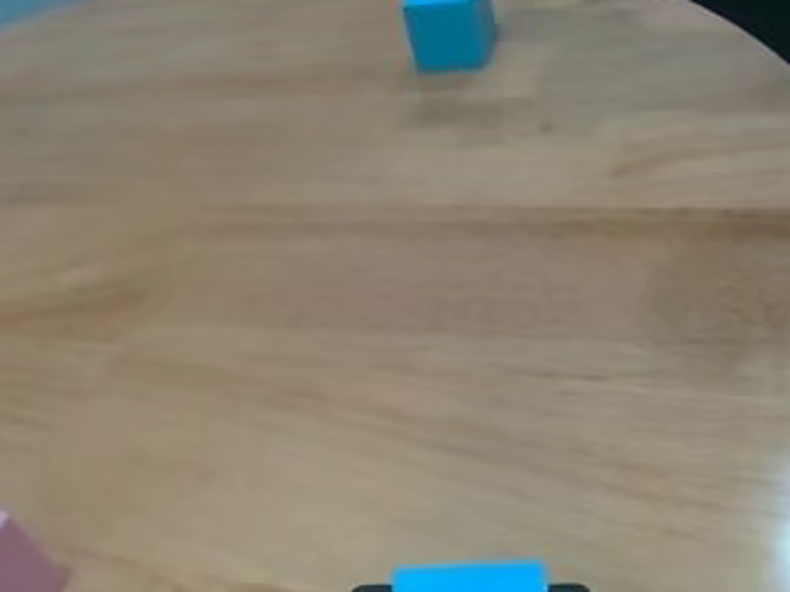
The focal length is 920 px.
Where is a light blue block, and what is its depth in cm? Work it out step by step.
Location: (450, 10)
Edges: (407, 22), (493, 15)
Size in pixels = √((493 - 407)² + (22 - 15)²) = 86 px
Actual size ≈ 3.5 cm
Distance = focal length · actual size / size in pixels = 920 · 3.5 / 86 = 37.4 cm
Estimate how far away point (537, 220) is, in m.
0.30
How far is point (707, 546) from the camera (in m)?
0.20
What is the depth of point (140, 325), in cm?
30.9
